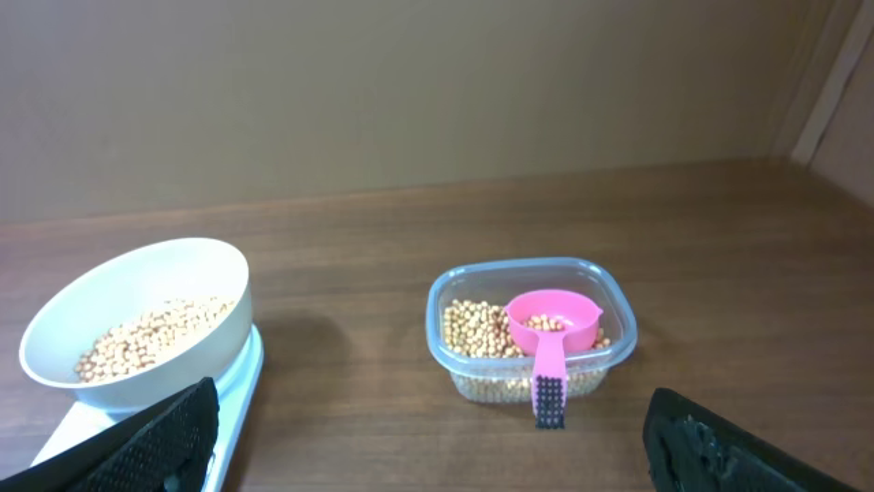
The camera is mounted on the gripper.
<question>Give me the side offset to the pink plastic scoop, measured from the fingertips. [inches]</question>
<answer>4.5 to the right</answer>
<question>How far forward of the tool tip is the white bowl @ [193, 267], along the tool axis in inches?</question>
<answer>12.1</answer>
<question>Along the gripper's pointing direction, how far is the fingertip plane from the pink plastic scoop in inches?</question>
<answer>10.4</answer>
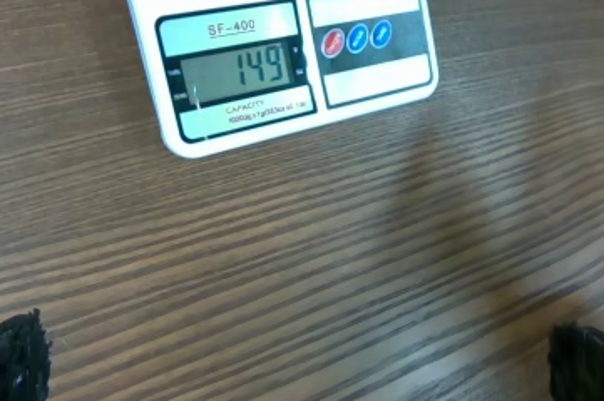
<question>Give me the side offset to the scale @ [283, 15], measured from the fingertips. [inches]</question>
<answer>0.5 to the left</answer>
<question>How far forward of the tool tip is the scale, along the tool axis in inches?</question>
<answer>7.3</answer>
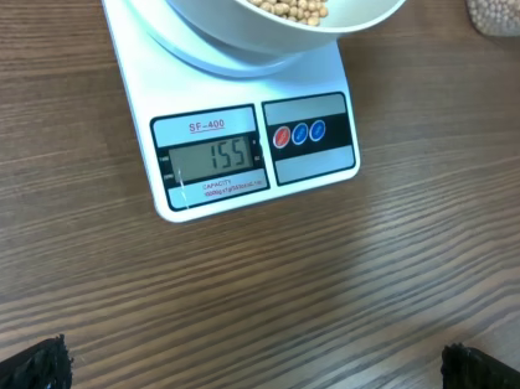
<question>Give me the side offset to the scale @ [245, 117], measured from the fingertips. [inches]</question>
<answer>0.5 to the left</answer>
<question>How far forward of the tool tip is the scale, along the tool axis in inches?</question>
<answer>7.3</answer>
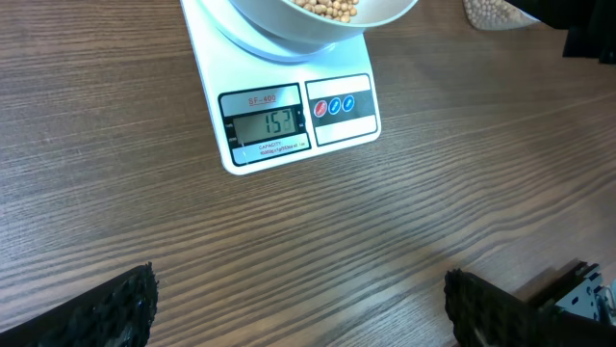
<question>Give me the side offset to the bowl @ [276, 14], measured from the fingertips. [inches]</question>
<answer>0.7 to the left</answer>
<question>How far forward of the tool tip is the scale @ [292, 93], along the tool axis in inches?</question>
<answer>7.3</answer>
